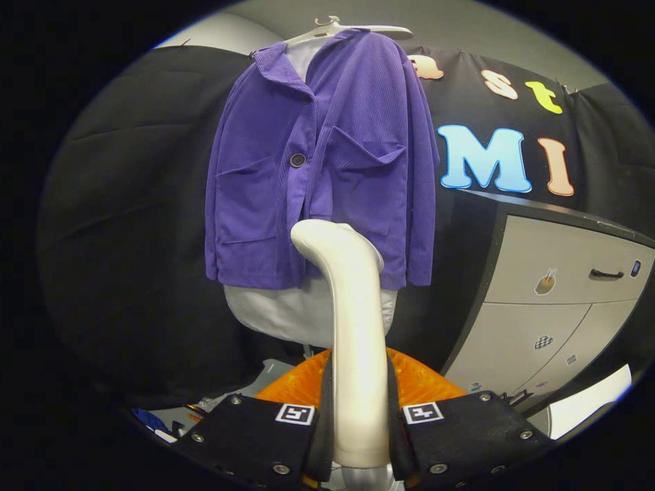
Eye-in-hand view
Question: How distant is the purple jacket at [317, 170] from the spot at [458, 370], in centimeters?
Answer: Around 46cm.

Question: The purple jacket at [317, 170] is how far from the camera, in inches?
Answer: Maybe 10in.

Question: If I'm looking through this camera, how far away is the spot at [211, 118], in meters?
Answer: It's 0.75m away.

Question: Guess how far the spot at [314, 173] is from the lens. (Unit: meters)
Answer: Depth: 0.26m.

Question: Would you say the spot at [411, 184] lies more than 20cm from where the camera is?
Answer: Yes

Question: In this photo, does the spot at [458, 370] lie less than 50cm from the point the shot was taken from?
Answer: Yes

